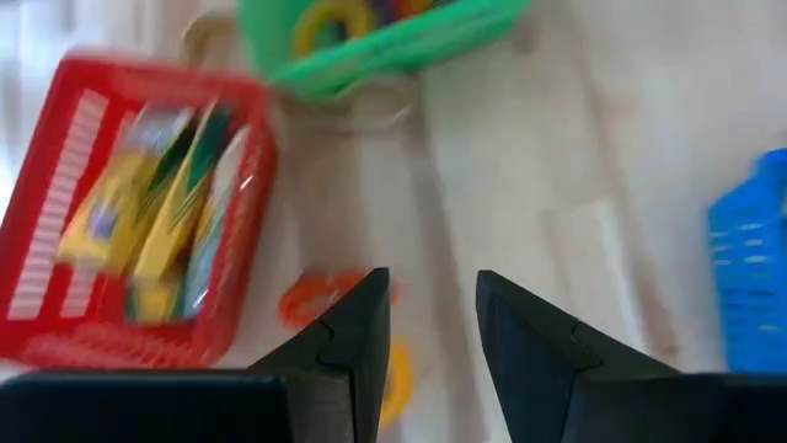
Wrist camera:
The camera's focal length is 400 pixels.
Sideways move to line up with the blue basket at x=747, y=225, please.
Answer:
right by 14.2 centimetres
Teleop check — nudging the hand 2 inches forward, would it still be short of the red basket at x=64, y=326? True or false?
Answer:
true
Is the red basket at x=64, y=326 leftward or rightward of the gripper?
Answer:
left
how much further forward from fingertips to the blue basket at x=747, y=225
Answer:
6.4 centimetres
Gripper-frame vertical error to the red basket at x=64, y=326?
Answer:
down by 7.1 centimetres
